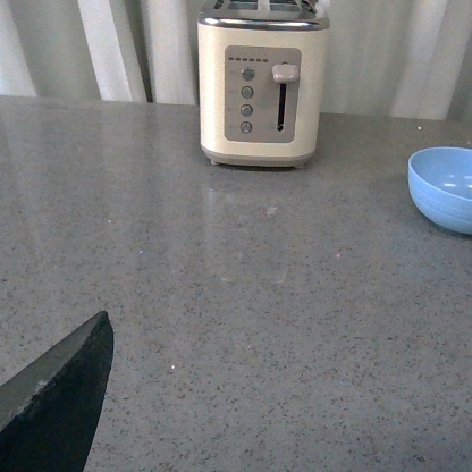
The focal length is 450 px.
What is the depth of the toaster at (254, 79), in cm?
51.9
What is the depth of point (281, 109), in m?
0.527
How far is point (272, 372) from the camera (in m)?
0.309
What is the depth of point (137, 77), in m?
0.775
